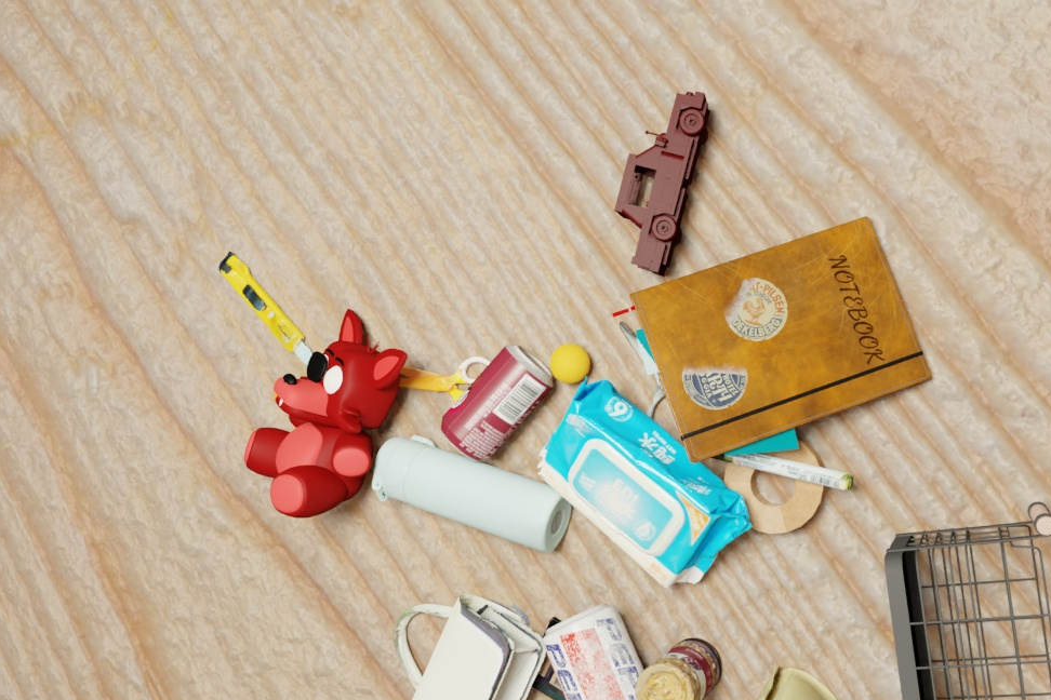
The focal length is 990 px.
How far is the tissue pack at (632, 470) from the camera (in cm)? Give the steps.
Edge pixels: (563, 417), (717, 555)
Physical span across the line of sight ≈ 19.6 cm
Span in pixels = √((717 - 563)² + (555 - 417)²) = 207 px
Distance from the camera = focal length · physical span / span in pixels = 990 · 19.6 / 207 = 93.7 cm
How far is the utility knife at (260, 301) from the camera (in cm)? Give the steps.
Edge pixels: (224, 258), (309, 359)
Physical span across the line of sight ≈ 14.9 cm
Span in pixels = √((309 - 224)² + (359 - 258)²) = 132 px
Distance from the camera = focal length · physical span / span in pixels = 990 · 14.9 / 132 = 111.8 cm
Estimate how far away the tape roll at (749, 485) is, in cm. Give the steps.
Edge pixels: (728, 488), (821, 462)
Physical span across the line of sight ≈ 9.0 cm
Span in pixels = √((821 - 728)² + (488 - 462)²) = 97 px
Distance from the camera = focal length · physical span / span in pixels = 990 · 9.0 / 97 = 91.9 cm
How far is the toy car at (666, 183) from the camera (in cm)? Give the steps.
Edge pixels: (687, 91), (640, 268)
Physical span across the line of sight ≈ 17.5 cm
Span in pixels = √((687 - 640)² + (268 - 91)²) = 183 px
Distance from the camera = focal length · physical span / span in pixels = 990 · 17.5 / 183 = 94.7 cm
